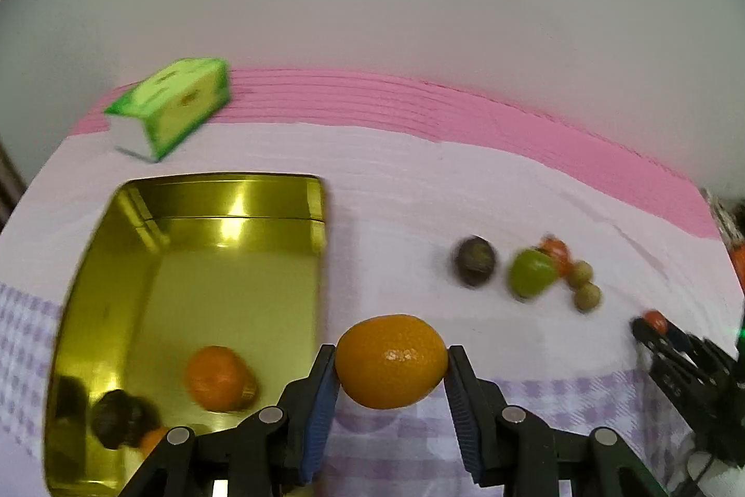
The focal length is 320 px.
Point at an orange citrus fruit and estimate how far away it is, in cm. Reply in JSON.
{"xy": [391, 361], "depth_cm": 10.0}
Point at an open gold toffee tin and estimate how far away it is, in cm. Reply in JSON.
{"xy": [187, 210], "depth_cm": 21.2}
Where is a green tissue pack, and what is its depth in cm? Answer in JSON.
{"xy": [174, 106], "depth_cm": 23.7}
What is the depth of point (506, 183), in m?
0.301
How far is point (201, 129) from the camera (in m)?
0.288
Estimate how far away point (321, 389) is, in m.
0.091
